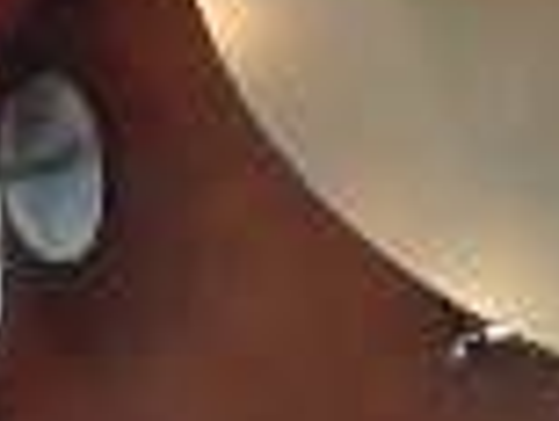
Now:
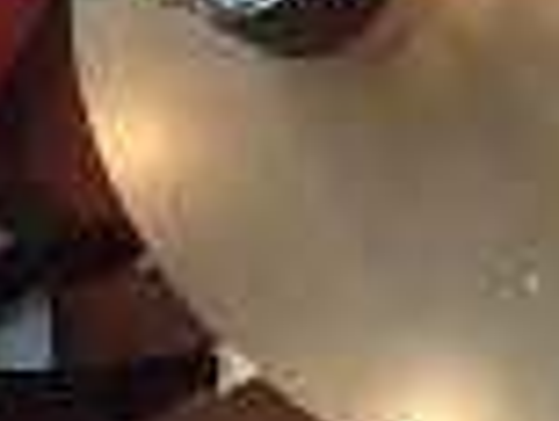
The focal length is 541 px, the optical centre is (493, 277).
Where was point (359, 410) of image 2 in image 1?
[416, 239]
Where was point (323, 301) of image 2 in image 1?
[392, 135]
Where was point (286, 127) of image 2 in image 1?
out of view
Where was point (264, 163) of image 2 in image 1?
out of view
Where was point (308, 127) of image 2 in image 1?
out of view
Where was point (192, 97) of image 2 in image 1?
out of view
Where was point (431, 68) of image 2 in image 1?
out of view
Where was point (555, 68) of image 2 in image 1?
out of view
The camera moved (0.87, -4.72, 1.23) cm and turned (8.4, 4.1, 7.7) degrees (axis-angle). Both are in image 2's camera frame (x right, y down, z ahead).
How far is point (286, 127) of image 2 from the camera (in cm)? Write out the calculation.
Match in image 1: out of view, so can't triangulate
Depth: about 32.9 cm
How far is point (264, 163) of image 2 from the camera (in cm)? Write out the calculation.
Match in image 1: out of view, so can't triangulate
Depth: about 33.4 cm
